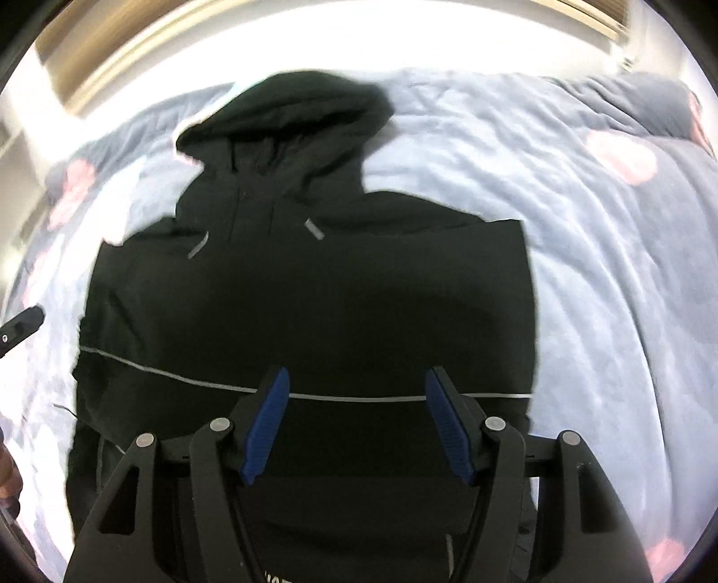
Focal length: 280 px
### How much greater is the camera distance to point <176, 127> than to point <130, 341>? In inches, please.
Roughly 7.6 inches

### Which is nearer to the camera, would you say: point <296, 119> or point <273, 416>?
Point <273, 416>

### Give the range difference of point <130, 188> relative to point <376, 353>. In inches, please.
Roughly 7.1 inches

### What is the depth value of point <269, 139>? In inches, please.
Roughly 11.9 inches

